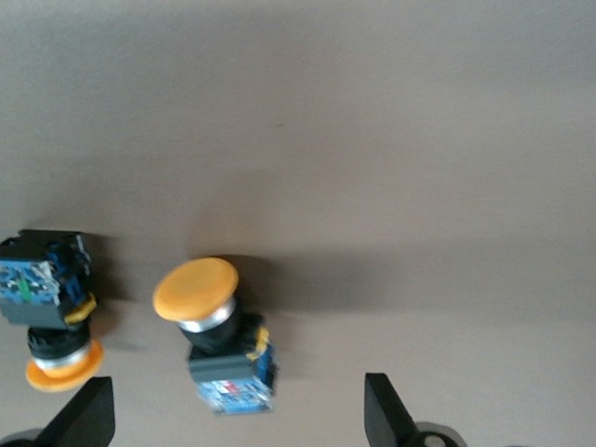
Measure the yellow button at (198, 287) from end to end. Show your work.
Physical size ≈ 3.9 cm
Endpoints: (158, 314), (232, 265)
Apparent size = √((232 - 158)² + (314 - 265)²) = 89 px
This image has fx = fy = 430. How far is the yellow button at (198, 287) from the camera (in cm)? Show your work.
Depth = focal length · physical size / apparent size = 430 · 3.9 / 89 = 18.8 cm
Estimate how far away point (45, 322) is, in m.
0.203
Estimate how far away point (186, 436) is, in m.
0.276
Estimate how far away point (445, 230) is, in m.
0.178
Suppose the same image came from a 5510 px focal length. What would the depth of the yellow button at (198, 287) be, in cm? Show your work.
Depth = focal length · physical size / apparent size = 5510 · 3.9 / 89 = 241.4 cm
